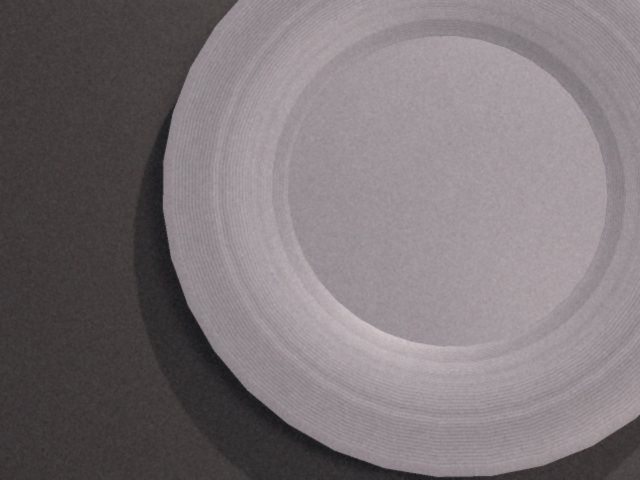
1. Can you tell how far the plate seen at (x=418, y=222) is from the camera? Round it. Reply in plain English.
Maybe 0.31 meters.
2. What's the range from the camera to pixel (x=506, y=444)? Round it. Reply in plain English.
It's about 0.29 meters away.
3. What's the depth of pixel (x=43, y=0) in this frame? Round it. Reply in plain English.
Its depth is about 0.33 meters.
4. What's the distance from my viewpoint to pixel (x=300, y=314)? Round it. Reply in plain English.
Pixel (x=300, y=314) sits about 0.30 meters away.
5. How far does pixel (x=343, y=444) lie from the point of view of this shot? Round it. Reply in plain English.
I'd estimate 0.29 meters.
